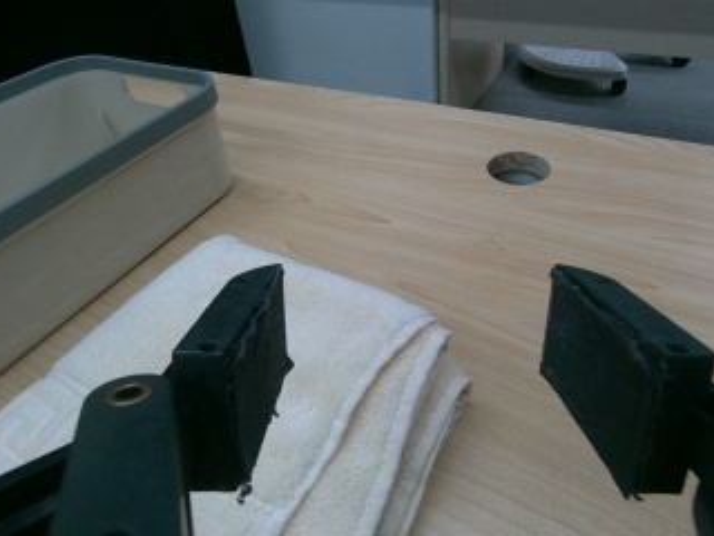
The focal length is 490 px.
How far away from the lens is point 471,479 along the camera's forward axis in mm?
209

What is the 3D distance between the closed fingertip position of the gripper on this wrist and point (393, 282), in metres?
0.194

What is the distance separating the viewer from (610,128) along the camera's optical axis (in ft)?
4.913

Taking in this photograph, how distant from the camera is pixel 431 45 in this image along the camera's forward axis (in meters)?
1.385

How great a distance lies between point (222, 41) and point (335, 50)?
362 millimetres

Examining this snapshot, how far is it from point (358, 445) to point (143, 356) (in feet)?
0.335

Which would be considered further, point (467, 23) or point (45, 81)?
point (467, 23)

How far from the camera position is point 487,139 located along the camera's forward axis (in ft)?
1.380

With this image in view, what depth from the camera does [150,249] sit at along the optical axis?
1.159 ft

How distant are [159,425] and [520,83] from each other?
1980mm

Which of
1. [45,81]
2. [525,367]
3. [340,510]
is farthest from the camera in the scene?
[45,81]

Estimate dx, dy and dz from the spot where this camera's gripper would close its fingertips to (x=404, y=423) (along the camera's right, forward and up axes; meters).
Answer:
(0.006, 0.074, -0.053)

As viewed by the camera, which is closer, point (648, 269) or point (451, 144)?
point (648, 269)

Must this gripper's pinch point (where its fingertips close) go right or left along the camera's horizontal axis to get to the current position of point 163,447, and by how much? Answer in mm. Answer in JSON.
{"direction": "left", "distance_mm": 35}

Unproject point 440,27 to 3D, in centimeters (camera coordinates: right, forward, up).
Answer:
(23.7, 135.3, 67.6)

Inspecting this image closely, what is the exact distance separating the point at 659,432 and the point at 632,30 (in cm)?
138.1

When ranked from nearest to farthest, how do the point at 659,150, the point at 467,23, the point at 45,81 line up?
the point at 659,150
the point at 45,81
the point at 467,23

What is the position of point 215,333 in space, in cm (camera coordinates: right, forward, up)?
(-2.1, 7.4, -1.0)

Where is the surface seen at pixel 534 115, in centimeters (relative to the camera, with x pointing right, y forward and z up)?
(59.8, 160.8, 51.5)

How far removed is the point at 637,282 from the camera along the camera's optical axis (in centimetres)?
27.9

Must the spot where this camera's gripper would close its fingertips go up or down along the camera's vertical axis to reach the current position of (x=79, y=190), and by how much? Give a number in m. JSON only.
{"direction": "up", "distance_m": 0.051}

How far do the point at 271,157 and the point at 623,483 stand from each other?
410 mm

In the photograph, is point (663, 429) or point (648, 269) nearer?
point (663, 429)

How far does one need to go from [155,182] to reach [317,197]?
0.118m

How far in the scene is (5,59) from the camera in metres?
1.113

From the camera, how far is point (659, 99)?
1.587 metres

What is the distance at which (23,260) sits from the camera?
27.4cm
